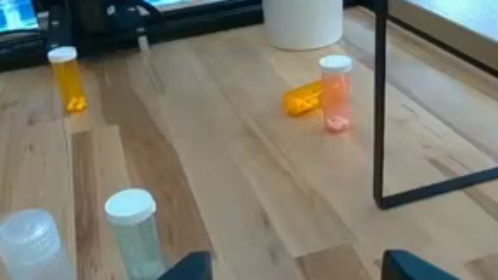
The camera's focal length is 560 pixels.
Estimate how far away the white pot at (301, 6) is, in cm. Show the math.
True size ≈ 9.1 cm
Opposite edges: (263, 9), (341, 9)
Apparent size = 341 - 263 = 78 px
Distance = focal length · true size / apparent size = 560 · 9.1 / 78 = 65.3 cm
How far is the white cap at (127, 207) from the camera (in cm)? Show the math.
True size ≈ 2.8 cm
Opposite edges: (106, 207), (154, 207)
Apparent size = 154 - 106 = 48 px
Distance = focal length · true size / apparent size = 560 · 2.8 / 48 = 32.7 cm
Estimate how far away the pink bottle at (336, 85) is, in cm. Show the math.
True size ≈ 6.6 cm
Opposite edges: (336, 56), (336, 132)
Apparent size = 132 - 56 = 76 px
Distance = focal length · true size / apparent size = 560 · 6.6 / 76 = 48.6 cm
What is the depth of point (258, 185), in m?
0.43
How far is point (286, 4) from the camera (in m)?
0.64
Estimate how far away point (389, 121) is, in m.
0.49
